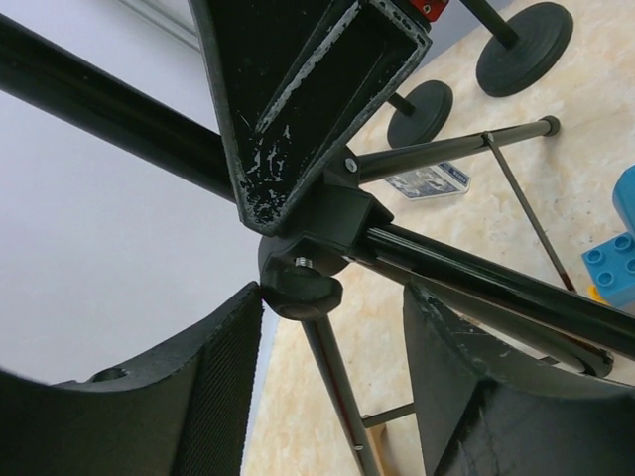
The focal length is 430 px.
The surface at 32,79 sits 0.116 metres from the camera.
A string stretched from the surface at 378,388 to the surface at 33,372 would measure 0.423 metres.
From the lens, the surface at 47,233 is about 0.578 metres away.
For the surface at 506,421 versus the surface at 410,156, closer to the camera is the surface at 506,421.
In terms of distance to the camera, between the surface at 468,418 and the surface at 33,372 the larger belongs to the surface at 33,372.
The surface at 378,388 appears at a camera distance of 0.447 metres.
